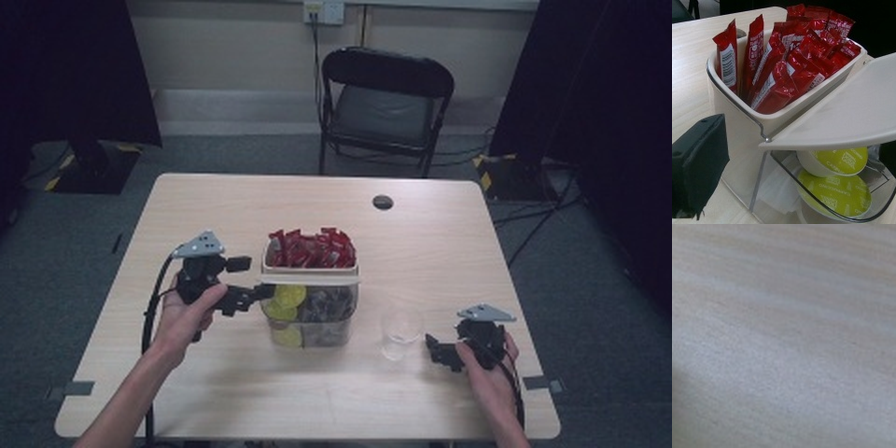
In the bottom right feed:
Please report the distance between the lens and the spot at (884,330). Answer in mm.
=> That's 117 millimeters.
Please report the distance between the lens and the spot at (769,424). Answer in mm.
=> That's 108 millimeters.
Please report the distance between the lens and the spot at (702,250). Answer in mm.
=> That's 129 millimeters.
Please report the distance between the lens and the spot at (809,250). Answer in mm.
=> That's 128 millimeters.
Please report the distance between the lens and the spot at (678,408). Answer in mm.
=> That's 110 millimeters.
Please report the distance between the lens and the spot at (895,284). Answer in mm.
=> That's 122 millimeters.
